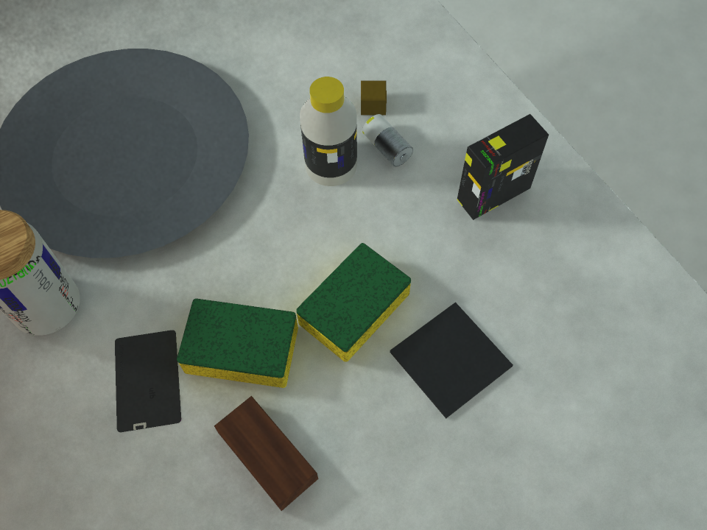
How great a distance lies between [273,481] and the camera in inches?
24.39

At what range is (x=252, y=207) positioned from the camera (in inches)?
30.07

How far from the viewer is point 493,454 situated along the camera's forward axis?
0.651m

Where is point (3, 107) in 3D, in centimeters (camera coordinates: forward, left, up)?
(82.4, 36.6, 16.5)

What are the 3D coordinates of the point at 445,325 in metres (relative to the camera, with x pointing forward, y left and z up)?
(0.700, -0.082, -0.054)

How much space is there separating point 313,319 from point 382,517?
172mm

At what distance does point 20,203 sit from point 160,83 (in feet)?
0.621

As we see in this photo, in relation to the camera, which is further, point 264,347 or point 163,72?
point 163,72

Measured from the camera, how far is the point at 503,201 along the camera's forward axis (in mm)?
758

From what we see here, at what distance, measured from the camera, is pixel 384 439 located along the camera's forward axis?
0.658m

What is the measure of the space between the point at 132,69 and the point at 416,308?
39.6 centimetres

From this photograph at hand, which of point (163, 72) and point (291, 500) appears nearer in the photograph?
point (291, 500)

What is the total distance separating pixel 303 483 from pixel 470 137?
38.6 centimetres

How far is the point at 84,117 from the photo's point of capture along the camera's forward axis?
81.2 cm

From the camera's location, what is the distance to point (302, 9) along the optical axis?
0.884 metres

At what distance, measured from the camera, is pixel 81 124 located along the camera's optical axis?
808mm

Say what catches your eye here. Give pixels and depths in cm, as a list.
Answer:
- block (373, 97): 79.2 cm
- sponge (353, 302): 68.2 cm

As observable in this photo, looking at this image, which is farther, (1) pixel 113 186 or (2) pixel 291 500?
(1) pixel 113 186
